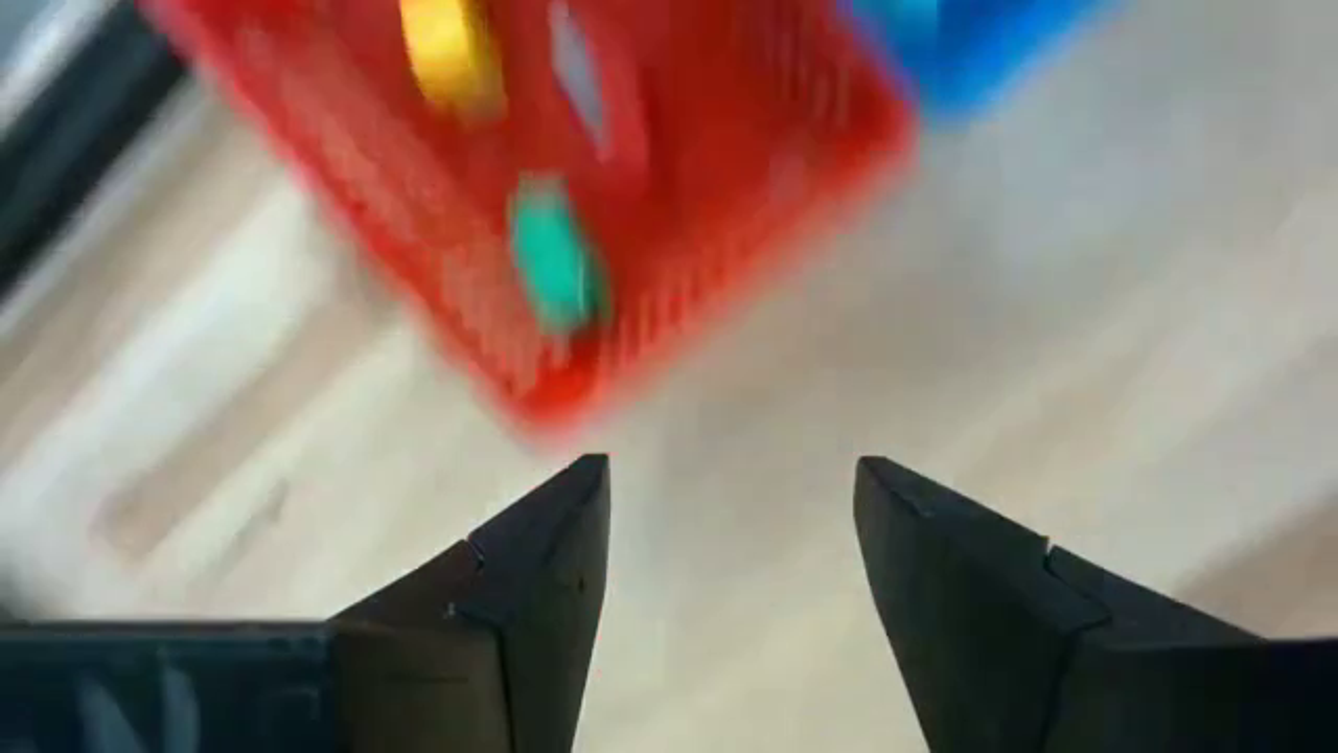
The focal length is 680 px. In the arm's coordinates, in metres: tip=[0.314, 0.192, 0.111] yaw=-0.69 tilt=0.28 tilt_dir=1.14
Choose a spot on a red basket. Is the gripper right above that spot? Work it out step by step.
Red basket: at (626, 314)
Going straight down, the gripper lands at: (732, 417)
Offset right in the picture ≈ -0.031 m
Offset up in the picture ≈ 0.031 m
Picture right, in the arm's axes = (cos(yaw), sin(yaw)) = (cos(-0.69), sin(-0.69)) = (0.771, -0.637)
Picture up, in the arm's axes = (-sin(yaw), cos(yaw)) = (0.637, 0.771)
Move = offset right × picture right + offset up × picture up = -0.031 × (0.771, -0.637) + 0.031 × (0.637, 0.771) = (-0.004, 0.044) m
Goal = tip + move = (0.314, 0.192) + (-0.004, 0.044) = (0.310, 0.236) m
Distance to move = √((-0.004)² + 0.044²) = 0.044 m
Lined up (within 0.02 m)? 0.044 ≥ 0.02, so no
